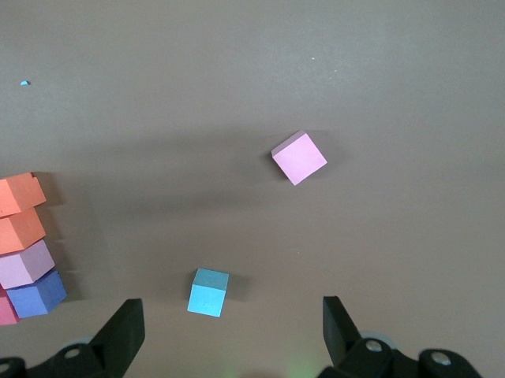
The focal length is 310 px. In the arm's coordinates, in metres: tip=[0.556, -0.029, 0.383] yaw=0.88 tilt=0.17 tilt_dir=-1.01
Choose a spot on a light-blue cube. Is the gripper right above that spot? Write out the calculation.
Light-blue cube: at (209, 287)
Going straight down, the gripper lands at: (257, 162)
Offset right in the image ≈ -0.087 m
Offset up in the image ≈ -0.215 m
Image right, in the arm's axes = (cos(yaw), sin(yaw)) = (cos(0.88), sin(0.88)) = (0.637, 0.771)
Image up, in the arm's axes = (-sin(yaw), cos(yaw)) = (-0.771, 0.637)
Move = offset right × image right + offset up × image up = -0.087 × (0.637, 0.771) + (-0.215) × (-0.771, 0.637) = (0.110, -0.204) m
Target = tip + move = (0.556, -0.029) + (0.110, -0.204) = (0.666, -0.233) m
Length of the move = √(0.110² + (-0.204)²) = 0.232 m
Lined up (within 0.02 m)? 0.232 ≥ 0.02, so no
